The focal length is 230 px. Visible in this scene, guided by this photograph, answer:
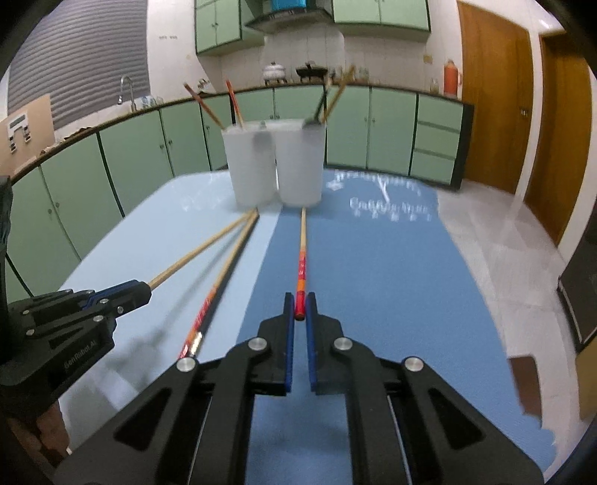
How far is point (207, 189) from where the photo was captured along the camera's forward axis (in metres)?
0.42

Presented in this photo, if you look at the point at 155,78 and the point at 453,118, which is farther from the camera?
the point at 155,78

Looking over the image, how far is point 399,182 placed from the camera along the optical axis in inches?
16.61

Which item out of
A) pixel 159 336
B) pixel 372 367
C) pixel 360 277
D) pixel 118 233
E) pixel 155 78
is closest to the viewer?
pixel 372 367

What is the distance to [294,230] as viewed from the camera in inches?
11.76

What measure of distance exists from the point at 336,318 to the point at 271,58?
2760mm

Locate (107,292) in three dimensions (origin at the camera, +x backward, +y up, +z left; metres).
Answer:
(-0.120, -0.036, 0.140)

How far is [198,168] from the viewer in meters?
1.74

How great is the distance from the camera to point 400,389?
0.197 ft

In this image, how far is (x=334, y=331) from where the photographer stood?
0.293ft

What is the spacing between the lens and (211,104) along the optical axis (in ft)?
5.42

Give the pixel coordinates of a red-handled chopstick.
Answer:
(302, 254)

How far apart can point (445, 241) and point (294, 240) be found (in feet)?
0.68

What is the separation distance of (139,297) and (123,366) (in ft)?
0.26

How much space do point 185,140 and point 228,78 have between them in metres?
1.44

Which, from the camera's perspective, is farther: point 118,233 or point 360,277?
point 118,233

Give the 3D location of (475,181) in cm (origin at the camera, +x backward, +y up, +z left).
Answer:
(-187.1, 67.0, -190.1)

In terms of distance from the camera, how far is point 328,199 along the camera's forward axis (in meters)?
0.37
